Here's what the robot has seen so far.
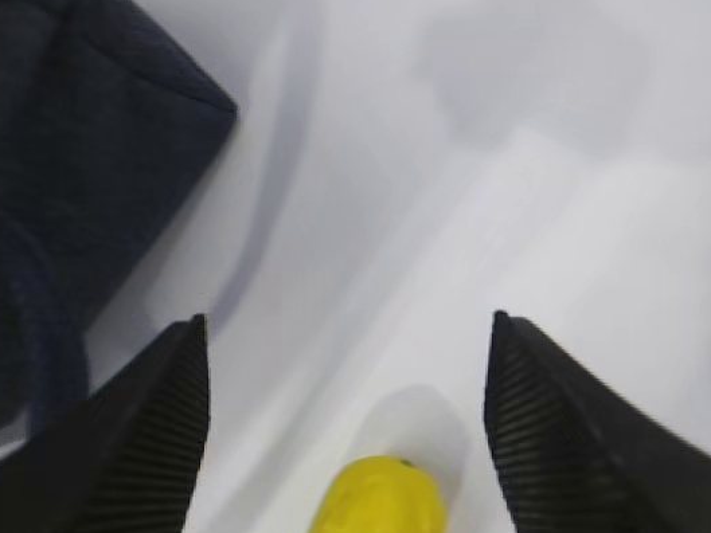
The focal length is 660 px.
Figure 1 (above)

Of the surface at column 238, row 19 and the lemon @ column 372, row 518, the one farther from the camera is the surface at column 238, row 19.
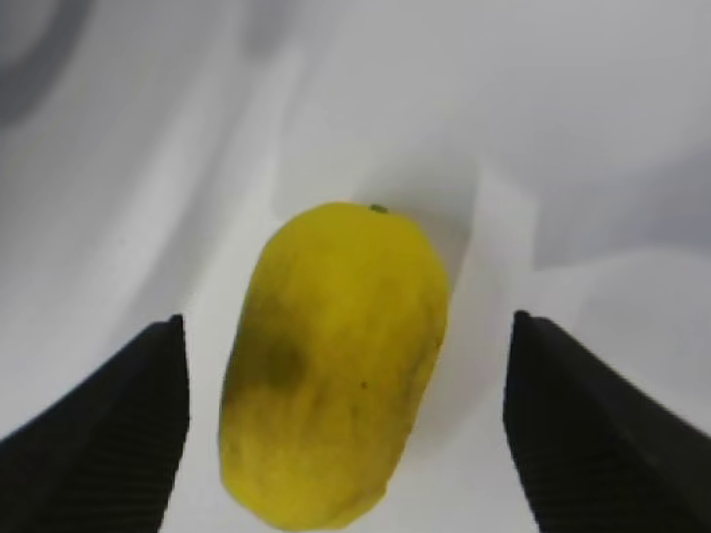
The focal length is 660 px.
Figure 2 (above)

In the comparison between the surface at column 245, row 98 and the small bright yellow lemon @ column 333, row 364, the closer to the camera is the small bright yellow lemon @ column 333, row 364.
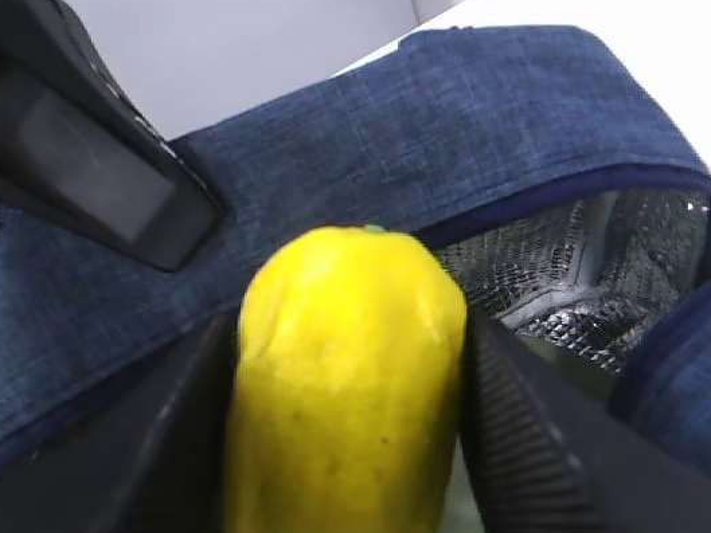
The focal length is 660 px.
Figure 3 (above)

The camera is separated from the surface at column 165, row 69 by 0.752 m.
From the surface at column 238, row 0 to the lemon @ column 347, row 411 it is 0.728 m.
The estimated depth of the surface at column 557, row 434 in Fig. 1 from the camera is 0.089 m.
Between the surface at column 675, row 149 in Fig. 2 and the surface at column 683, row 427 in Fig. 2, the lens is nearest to the surface at column 683, row 427 in Fig. 2.
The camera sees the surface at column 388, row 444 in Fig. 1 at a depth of 0.264 m.
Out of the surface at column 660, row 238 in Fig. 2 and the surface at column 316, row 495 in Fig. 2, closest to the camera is the surface at column 316, row 495 in Fig. 2.
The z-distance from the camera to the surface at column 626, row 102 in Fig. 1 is 0.266 m.
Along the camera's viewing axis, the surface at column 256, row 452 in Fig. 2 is 0.117 m out.
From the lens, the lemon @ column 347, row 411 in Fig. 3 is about 0.098 m away.
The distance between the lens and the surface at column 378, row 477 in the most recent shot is 0.101 m.
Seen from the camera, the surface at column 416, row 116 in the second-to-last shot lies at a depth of 0.155 m.
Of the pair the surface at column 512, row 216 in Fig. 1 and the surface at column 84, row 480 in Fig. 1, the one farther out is the surface at column 512, row 216 in Fig. 1.
